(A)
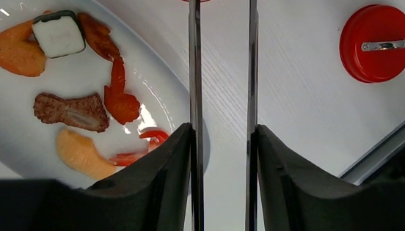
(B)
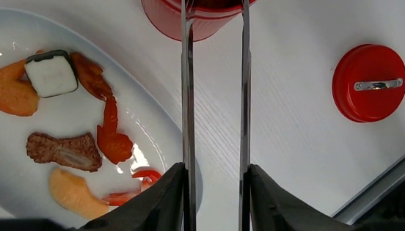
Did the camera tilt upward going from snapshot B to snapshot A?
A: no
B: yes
A

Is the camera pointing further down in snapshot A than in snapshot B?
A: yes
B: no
A

